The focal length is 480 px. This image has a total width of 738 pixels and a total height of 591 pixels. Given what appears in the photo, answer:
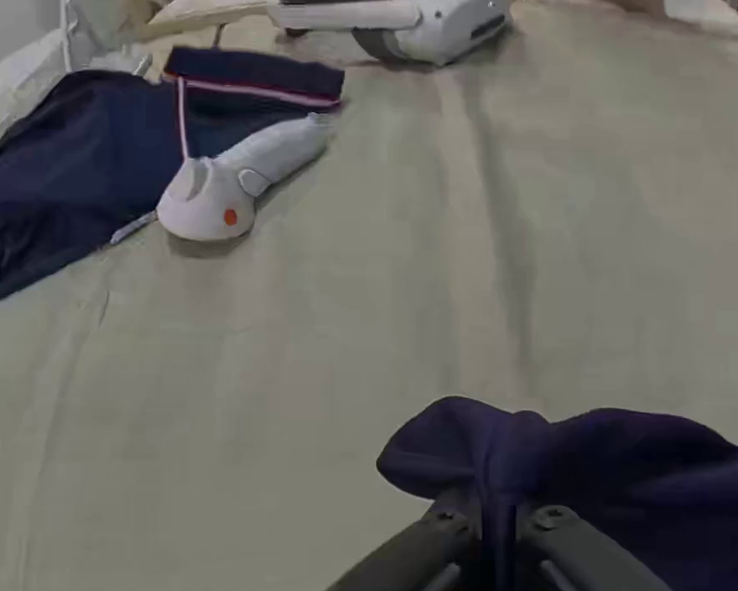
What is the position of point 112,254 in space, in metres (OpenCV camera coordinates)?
(-0.189, -0.028, 0.323)

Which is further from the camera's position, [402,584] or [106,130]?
[106,130]

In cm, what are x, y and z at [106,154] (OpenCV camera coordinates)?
(-20.0, -10.0, 31.9)

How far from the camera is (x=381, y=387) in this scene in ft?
0.74

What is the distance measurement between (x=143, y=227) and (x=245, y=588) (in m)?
0.26

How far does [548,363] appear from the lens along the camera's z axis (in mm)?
216

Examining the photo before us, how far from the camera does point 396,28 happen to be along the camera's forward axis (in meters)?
0.42

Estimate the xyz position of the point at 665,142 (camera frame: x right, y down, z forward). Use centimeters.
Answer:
(23.3, -12.7, 31.9)

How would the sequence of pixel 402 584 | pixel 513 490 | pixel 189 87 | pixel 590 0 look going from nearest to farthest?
pixel 402 584, pixel 513 490, pixel 189 87, pixel 590 0

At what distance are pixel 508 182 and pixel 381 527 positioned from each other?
0.23m

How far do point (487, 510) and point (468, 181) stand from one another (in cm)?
25.1

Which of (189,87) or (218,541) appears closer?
(218,541)

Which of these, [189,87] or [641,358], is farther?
[189,87]

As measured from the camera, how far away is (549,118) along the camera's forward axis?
0.35 meters

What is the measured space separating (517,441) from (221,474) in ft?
0.48

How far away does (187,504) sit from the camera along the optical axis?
203mm

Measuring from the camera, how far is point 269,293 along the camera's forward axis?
274 millimetres

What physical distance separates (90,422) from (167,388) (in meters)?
0.05

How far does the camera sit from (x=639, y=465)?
129mm

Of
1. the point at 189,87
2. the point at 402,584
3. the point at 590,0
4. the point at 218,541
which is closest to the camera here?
the point at 402,584

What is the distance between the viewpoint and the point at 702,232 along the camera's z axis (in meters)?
0.25

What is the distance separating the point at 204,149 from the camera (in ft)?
1.12

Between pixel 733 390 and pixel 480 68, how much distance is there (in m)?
0.37
